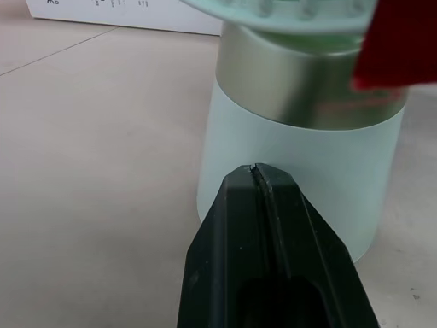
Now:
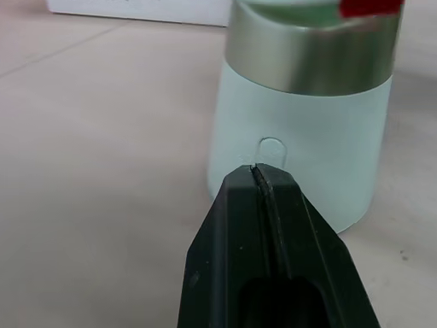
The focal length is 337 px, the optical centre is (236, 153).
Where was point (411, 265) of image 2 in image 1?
[422, 306]
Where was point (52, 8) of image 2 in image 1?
[33, 13]
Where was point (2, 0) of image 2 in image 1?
out of view
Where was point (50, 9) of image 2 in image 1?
[32, 14]
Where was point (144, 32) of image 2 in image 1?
[131, 40]
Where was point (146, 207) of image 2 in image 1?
[129, 240]
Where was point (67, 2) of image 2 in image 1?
[50, 7]
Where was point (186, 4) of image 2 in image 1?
[175, 11]
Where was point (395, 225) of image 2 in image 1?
[402, 259]
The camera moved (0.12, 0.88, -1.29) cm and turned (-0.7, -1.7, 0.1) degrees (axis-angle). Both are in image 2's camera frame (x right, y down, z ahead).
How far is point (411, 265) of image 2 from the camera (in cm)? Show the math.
In image 1: (422, 306)
Lens distortion: small
Without the rotation = (422, 306) rotated by (0.7, 1.7, -0.1) degrees = (434, 303)
Parallax in y = 303 - 265 = 38 px
Pixels from centre = 303 - 153 = 150 px
Depth = (focal length * move down - pixels from centre * move ahead) / parallax = (337 * 0.88 - 150 * (-1.29)) / 38 = (296.56 - (-193.5)) / 38 = 490.06 / 38 = 12.9 cm
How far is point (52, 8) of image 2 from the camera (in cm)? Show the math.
In image 1: (33, 13)
Lens distortion: small
Without the rotation = (33, 13) rotated by (0.7, 1.7, -0.1) degrees = (45, 11)
Parallax in x = 45 - 52 = -7 px, too small to triangulate
Depth by eye ≈ 32.7 cm
